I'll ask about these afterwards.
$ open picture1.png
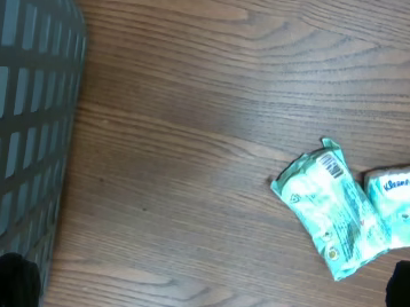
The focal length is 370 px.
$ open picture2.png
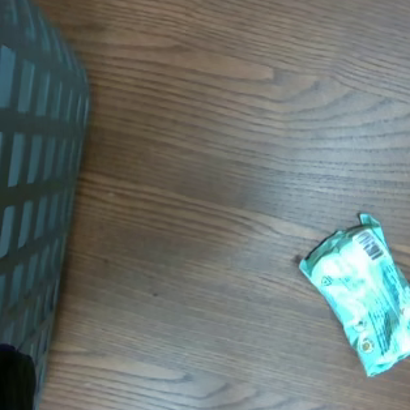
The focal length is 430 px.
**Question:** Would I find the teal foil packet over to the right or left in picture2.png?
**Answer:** right

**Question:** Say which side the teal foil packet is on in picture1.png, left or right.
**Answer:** right

